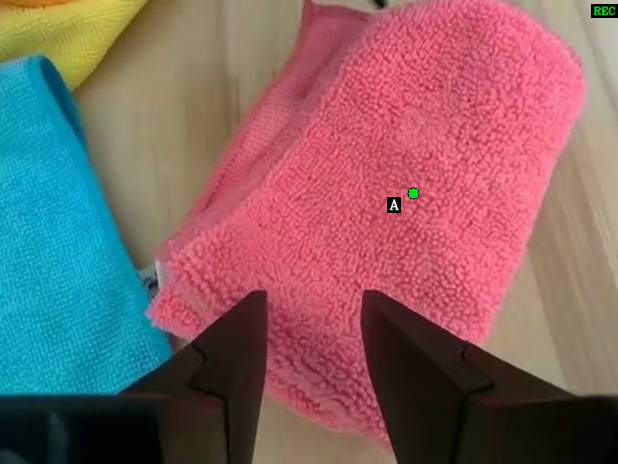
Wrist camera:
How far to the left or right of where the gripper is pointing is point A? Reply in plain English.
To be in line with point A, the fingertips should slide 3.0 cm to the right.
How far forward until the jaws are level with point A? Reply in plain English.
The along-axis distance from the fingertips to point A works out to 3.2 cm.
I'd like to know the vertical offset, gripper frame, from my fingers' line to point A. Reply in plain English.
On the wrist cam picture, point A is away from where the fingers aim, vertically, by 2.1 cm up.
